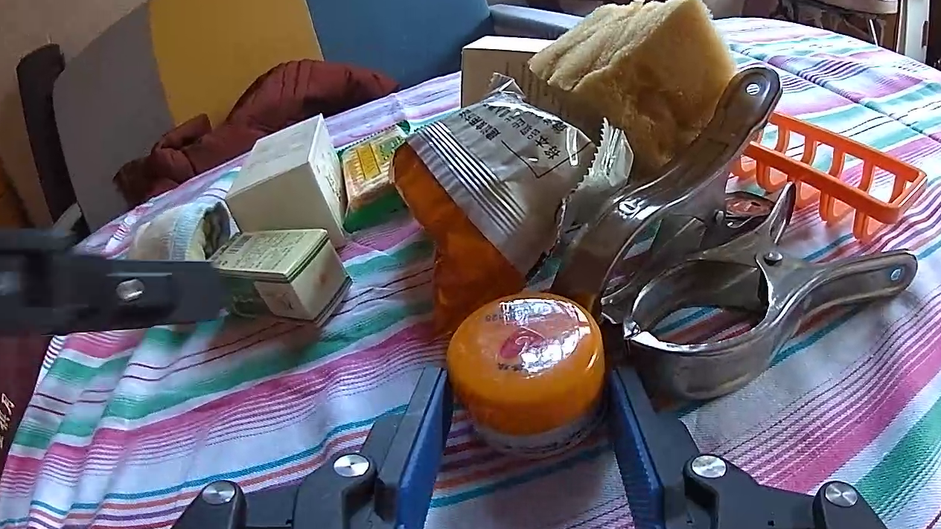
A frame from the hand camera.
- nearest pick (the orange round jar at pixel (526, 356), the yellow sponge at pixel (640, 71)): orange round jar
